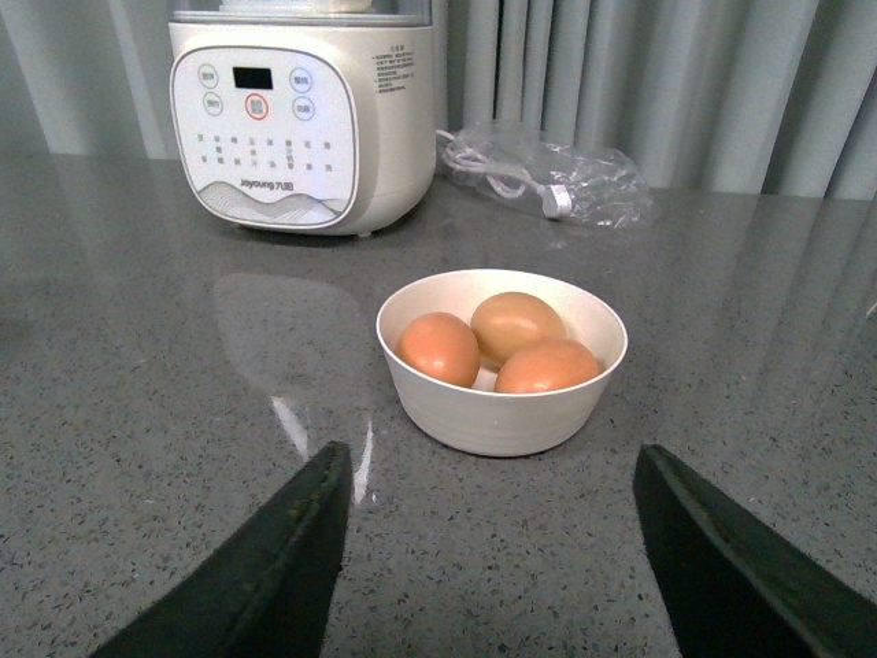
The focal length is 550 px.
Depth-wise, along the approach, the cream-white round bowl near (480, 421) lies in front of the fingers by 105 mm.
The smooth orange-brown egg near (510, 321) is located 186 mm from the end effector's fingertips.
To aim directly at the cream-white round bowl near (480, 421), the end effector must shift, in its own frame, down.
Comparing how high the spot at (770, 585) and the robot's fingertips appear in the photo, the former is lower.
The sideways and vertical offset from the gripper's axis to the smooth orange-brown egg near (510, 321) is 28 mm right and 65 mm down.
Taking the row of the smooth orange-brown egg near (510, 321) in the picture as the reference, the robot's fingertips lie below it.
